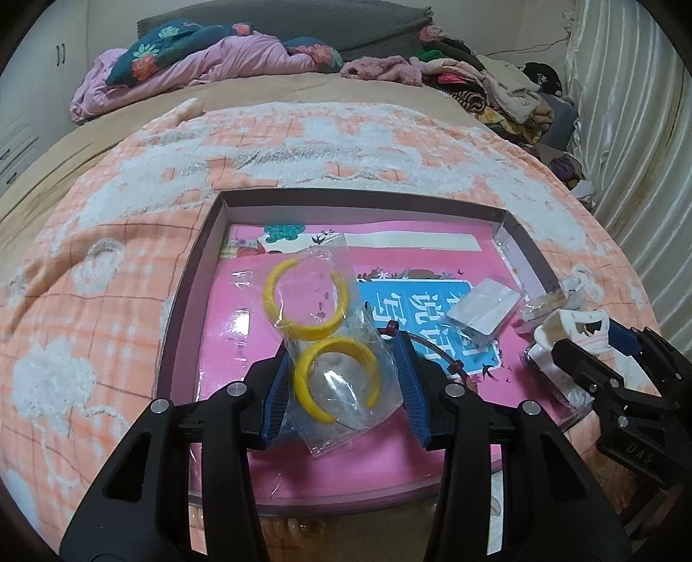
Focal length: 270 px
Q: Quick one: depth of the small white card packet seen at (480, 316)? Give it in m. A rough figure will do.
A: about 0.18m
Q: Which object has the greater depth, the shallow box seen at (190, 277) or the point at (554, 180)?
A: the point at (554, 180)
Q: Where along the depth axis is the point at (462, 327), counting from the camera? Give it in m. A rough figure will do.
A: about 0.18m
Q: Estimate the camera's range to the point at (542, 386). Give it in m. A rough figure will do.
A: about 0.16m
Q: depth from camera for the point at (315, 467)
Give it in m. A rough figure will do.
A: about 0.12m
